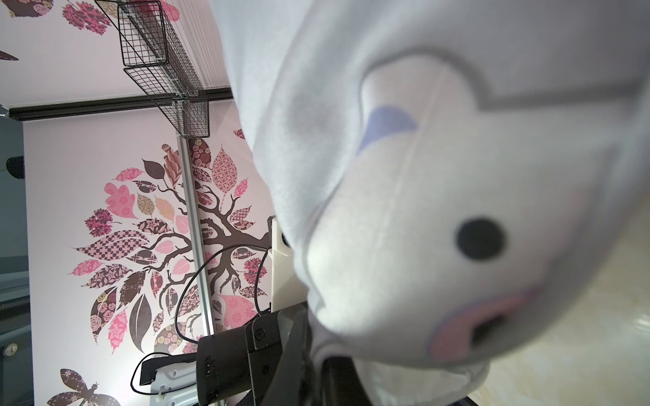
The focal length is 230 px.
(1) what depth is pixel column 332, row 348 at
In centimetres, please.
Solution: 7.5cm
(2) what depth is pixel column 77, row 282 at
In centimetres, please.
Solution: 70.4cm
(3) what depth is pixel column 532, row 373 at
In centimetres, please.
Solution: 16.2cm
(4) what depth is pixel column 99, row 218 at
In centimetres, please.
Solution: 74.2cm
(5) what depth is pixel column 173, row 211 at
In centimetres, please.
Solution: 78.9cm
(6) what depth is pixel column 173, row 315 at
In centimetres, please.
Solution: 74.4cm
